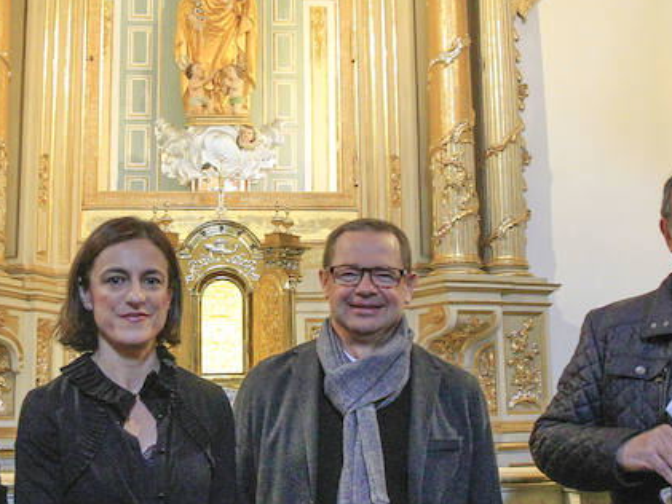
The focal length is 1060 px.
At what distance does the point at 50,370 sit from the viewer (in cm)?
498

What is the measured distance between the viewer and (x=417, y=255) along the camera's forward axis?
211 inches

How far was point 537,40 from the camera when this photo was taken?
19.0 feet

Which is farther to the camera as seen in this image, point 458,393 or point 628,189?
point 628,189

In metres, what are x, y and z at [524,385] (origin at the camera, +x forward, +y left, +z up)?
(5.18, -0.90, -0.64)

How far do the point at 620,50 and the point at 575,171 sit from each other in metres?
0.74

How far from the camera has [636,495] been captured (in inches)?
84.7

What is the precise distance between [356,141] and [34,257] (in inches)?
69.7

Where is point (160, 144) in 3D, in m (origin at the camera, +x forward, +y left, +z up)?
(6.00, 1.01, 0.62)

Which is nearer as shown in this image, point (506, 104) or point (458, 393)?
point (458, 393)

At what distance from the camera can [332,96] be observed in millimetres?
5841

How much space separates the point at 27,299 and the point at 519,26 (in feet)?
9.79

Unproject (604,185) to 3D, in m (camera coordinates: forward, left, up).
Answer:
(5.73, -1.43, 0.36)

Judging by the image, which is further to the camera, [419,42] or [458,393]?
[419,42]

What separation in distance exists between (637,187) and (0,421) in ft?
11.4

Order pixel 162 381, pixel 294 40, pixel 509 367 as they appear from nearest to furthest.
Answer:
1. pixel 162 381
2. pixel 509 367
3. pixel 294 40

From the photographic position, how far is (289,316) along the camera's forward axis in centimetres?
525

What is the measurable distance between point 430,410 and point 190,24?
4.40m

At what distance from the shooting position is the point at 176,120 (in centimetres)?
610

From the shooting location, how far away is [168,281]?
81.9 inches

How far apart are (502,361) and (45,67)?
268 cm

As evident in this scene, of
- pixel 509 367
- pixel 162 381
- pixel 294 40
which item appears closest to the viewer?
pixel 162 381

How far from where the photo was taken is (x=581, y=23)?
5845 mm
